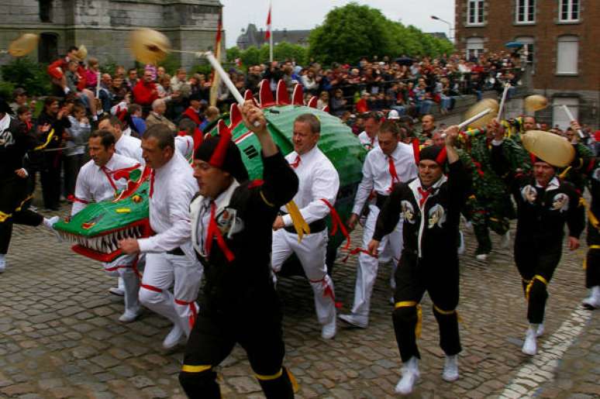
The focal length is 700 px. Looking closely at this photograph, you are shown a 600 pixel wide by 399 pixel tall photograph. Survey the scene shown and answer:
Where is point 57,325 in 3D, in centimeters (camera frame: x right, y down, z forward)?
(-238, 123, 684)

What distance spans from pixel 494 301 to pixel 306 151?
3.32 meters

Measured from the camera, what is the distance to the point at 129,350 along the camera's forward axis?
6297 mm

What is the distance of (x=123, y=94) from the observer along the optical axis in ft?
46.5

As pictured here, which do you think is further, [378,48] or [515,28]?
[378,48]

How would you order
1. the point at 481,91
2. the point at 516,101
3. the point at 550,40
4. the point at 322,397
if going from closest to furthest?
the point at 322,397 < the point at 481,91 < the point at 516,101 < the point at 550,40

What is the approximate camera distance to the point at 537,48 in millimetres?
52469

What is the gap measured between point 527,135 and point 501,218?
416cm

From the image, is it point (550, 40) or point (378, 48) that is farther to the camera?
point (378, 48)

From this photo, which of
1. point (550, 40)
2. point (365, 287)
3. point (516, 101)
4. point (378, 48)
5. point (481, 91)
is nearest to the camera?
point (365, 287)

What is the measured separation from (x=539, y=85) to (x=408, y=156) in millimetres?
49383

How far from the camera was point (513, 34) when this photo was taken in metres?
52.9

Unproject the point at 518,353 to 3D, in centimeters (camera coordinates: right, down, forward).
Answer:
(214, 151, 679)

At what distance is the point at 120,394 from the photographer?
5449 millimetres

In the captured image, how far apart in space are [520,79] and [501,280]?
25.7 m

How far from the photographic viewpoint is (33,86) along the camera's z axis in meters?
20.0

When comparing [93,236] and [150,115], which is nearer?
[93,236]

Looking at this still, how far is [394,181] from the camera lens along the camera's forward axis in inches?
300

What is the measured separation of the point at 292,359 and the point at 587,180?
25.3ft

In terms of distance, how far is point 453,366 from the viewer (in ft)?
19.9

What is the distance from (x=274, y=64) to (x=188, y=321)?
11.0 m

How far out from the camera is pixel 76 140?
12.6m

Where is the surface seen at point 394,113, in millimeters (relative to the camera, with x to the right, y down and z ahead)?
(1631, -1490, 12047)
